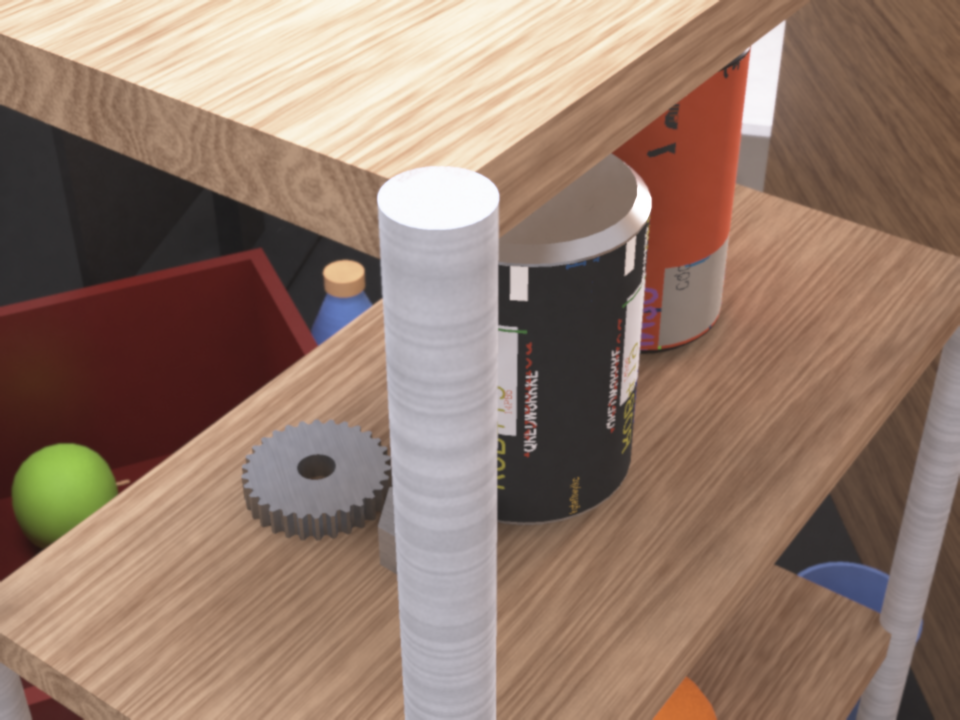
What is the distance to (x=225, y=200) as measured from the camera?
1373 millimetres

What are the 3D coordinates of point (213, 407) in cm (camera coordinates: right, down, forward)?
(-21.5, 3.8, 118.3)

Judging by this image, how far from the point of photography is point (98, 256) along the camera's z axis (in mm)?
1172

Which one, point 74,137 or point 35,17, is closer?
point 35,17

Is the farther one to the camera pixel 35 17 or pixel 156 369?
pixel 156 369

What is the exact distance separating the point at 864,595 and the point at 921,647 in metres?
0.584

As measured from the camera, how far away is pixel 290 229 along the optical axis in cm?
145.1

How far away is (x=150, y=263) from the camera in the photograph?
1403 millimetres

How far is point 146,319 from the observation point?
43.70 inches

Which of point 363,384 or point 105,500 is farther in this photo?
point 105,500

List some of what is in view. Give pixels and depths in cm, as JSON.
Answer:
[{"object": "gear", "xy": [321, 500], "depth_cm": 48.0}]

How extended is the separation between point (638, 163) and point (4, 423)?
74.3cm

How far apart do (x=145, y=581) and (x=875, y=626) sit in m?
0.411

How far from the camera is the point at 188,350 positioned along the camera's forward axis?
1.142 m

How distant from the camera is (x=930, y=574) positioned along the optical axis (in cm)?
70.5

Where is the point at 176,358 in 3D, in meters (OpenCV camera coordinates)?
(-0.236, -0.001, 1.141)

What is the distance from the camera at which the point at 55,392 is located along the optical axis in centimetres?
111.4

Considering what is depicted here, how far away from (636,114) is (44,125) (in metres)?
1.471
